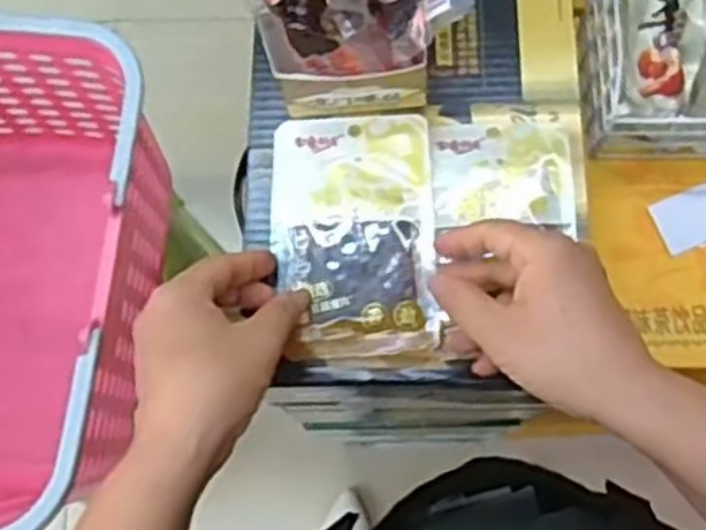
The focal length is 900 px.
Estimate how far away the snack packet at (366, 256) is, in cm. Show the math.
Endpoints: (346, 116), (363, 365)
True size ≈ 14.3 cm
Size in pixels = √((363 - 346)² + (365 - 116)²) = 250 px
Depth = focal length · true size / size in pixels = 900 · 14.3 / 250 = 51.5 cm
